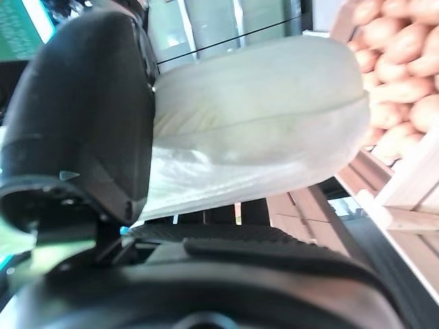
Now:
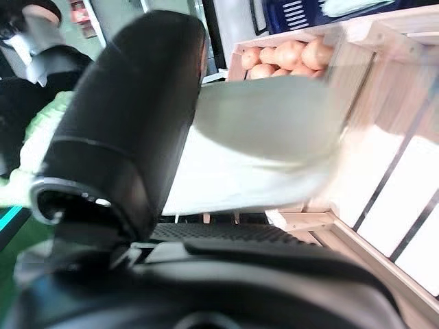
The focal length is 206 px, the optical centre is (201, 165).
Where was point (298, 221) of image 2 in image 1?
[407, 220]
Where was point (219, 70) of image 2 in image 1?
[304, 31]
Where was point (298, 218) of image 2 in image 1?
[408, 217]
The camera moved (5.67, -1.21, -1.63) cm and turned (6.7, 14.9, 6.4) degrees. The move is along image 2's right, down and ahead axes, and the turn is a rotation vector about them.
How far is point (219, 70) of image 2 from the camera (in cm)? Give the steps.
Same point in image 1: (304, 31)
Lens distortion: small
Corrected for the turn = (304, 31) rotated by (-6.7, -14.9, -6.4) degrees = (228, 65)
Disparity in x = 228 - 219 = 9 px, too small to triangulate
Depth by eye ≈ 172.8 cm
